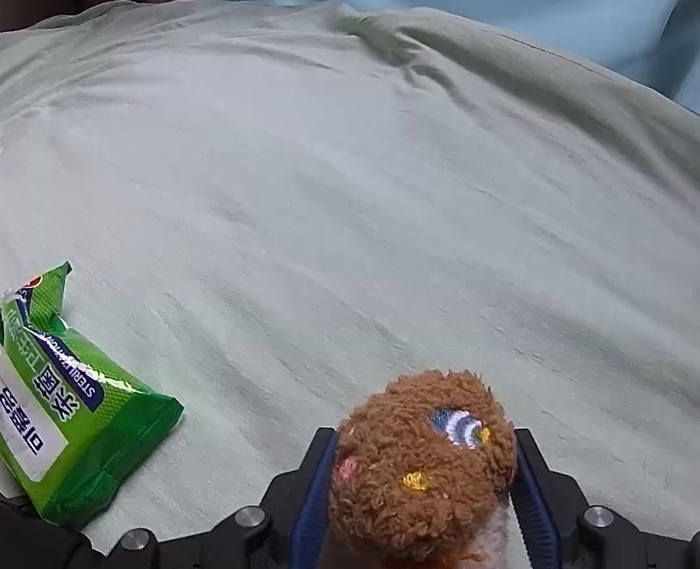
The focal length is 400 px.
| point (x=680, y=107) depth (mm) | 271 |
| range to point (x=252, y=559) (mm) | 65 |
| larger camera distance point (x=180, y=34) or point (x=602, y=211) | point (x=180, y=34) |
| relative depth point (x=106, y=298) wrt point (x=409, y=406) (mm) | 66 |
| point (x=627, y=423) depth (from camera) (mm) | 133 |
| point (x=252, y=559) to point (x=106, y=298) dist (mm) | 155 |
